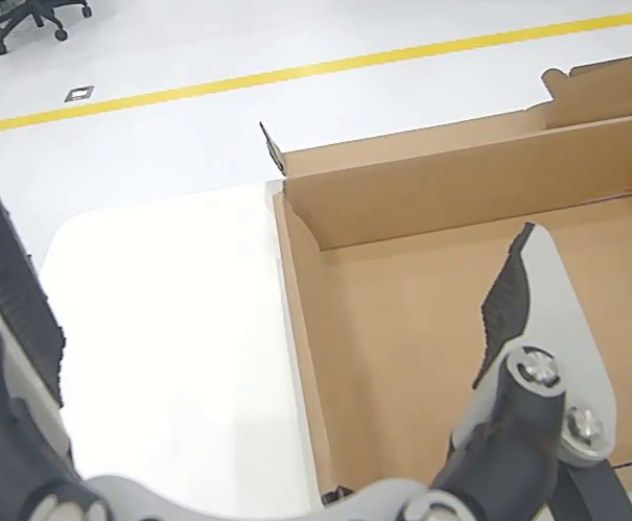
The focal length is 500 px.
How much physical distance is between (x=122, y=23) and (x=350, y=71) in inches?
61.52

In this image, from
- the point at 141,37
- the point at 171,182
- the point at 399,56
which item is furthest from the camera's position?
the point at 141,37

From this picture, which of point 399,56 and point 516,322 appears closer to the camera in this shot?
point 516,322

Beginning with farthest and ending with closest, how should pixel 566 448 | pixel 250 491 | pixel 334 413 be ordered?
pixel 250 491 → pixel 334 413 → pixel 566 448

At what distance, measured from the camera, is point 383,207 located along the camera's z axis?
15.89 inches

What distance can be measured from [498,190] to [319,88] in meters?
1.704

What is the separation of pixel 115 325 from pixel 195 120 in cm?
166.8

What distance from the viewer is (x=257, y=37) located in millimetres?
2359

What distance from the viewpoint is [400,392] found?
0.327m

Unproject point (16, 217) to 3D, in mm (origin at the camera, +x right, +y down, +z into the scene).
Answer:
(-1042, -140, 1618)

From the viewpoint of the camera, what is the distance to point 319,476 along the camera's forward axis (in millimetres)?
232

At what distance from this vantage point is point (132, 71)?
7.434 feet

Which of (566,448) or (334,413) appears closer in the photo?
(566,448)

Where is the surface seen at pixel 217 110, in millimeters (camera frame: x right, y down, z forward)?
(-390, -602, 1933)

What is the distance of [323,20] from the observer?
2402 mm

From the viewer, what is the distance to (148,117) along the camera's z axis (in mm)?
1948

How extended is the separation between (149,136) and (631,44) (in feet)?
6.336

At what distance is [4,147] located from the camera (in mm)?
1907

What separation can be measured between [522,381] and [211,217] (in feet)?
1.324

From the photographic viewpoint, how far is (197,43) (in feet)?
7.836

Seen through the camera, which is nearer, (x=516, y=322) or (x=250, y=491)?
(x=516, y=322)

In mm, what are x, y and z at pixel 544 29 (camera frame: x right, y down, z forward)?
(980, -981, 2124)

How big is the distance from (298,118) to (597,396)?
185.5cm
